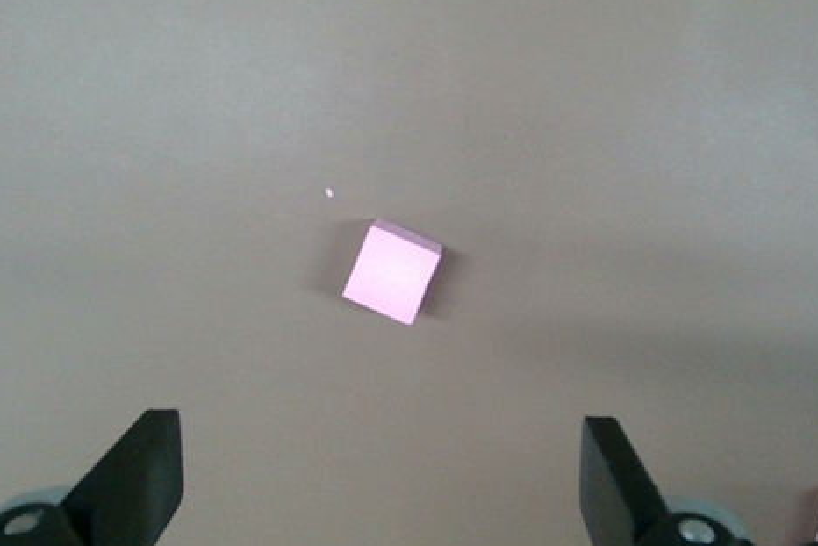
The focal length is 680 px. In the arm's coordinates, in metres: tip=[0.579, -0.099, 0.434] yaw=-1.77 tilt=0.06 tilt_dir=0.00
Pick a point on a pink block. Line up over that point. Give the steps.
Pink block: at (397, 260)
Spot straight below the gripper: (419, 259)
Error right in the picture ≈ -0.018 m
Error up in the picture ≈ -0.001 m
Picture right, in the arm's axes = (cos(yaw), sin(yaw)) = (cos(-1.77), sin(-1.77)) = (-0.198, -0.980)
Picture up, in the arm's axes = (-sin(yaw), cos(yaw)) = (0.980, -0.198)
Move = error right * picture right + error up * picture up = -0.018 * (-0.198, -0.980) + (-0.001) * (0.980, -0.198) = (0.003, 0.018) m
Goal = tip + move = (0.579, -0.099) + (0.003, 0.018) = (0.582, -0.081) m
Length of the move = sqrt(0.003^2 + 0.018^2) = 0.018 m
Already lined up (within 0.02 m)? 0.018 < 0.02, so yes
